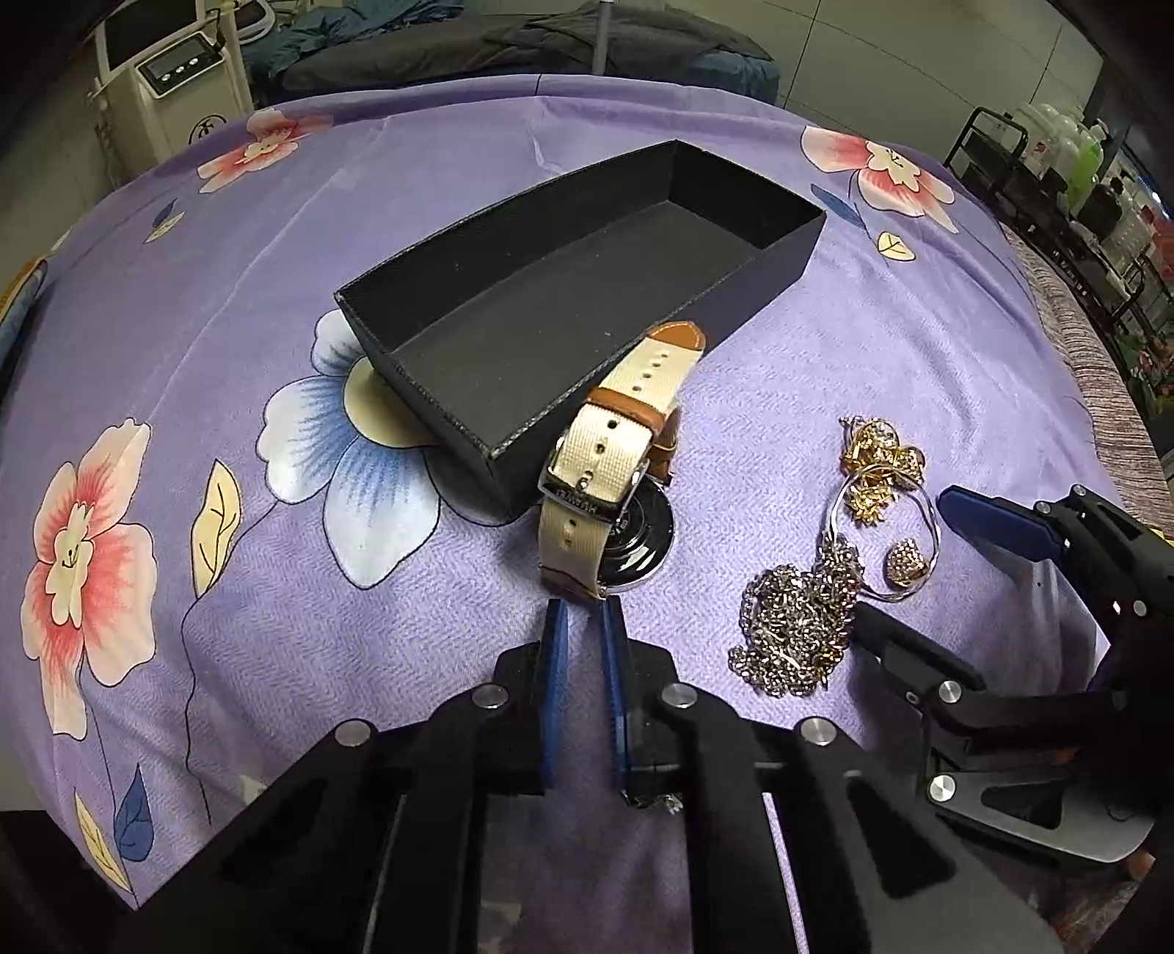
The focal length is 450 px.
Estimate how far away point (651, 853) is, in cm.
9.7
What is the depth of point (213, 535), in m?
0.128
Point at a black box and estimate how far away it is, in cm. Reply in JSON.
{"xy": [495, 323], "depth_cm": 17.7}
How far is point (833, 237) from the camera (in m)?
0.204
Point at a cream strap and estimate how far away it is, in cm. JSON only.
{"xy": [621, 435], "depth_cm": 9.2}
